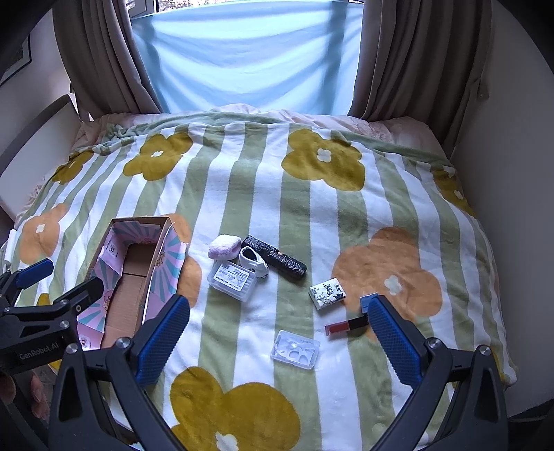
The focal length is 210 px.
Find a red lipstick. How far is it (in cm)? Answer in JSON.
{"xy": [346, 325], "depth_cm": 36.0}
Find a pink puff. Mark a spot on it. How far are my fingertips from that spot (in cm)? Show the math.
Where the fingertips would meet: at (278, 295), depth ≈ 12.9 cm
Pink puff: at (224, 247), depth ≈ 40.2 cm
Ahead = object depth − fingertip depth = 40.2 − 12.9 = 27.3 cm
Right of the fingertips ≈ -10.2 cm
Down from the fingertips ≈ -1.6 cm
Distance = √(ahead² + right² + down²) = √(27.3² + (-10.2)² + (-1.6)²) = 29.2 cm
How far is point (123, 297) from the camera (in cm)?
37.2
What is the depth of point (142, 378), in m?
0.058
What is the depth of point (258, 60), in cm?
73.5
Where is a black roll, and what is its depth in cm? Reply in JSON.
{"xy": [277, 258], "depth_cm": 43.1}
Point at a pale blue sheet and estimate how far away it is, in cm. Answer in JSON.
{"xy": [249, 56], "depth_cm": 71.3}
